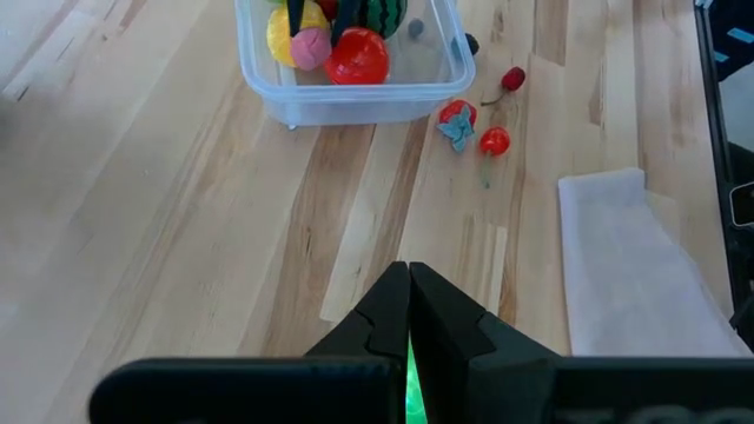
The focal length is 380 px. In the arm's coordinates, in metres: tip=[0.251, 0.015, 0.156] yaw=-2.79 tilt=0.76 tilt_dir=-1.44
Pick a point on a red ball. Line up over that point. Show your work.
Red ball: at (357, 64)
Spot straight below the gripper: (345, 334)
Offset right in the picture ≈ -0.002 m
Offset up in the picture ≈ 0.202 m
Picture right, in the arm's axes = (cos(yaw), sin(yaw)) = (cos(-2.79), sin(-2.79)) = (-0.939, -0.344)
Picture up, in the arm's axes = (-sin(yaw), cos(yaw)) = (0.344, -0.939)
Move = offset right · picture right + offset up · picture up = -0.002 · (-0.939, -0.344) + 0.202 · (0.344, -0.939) = (0.071, -0.189) m
New position = tip + move = (0.251, 0.015) + (0.071, -0.189) = (0.322, -0.174) m
Length of the move = √(0.071² + (-0.189)²) = 0.202 m
Lined up before moving (within 0.02 m)? 0.202 ≥ 0.02, so no
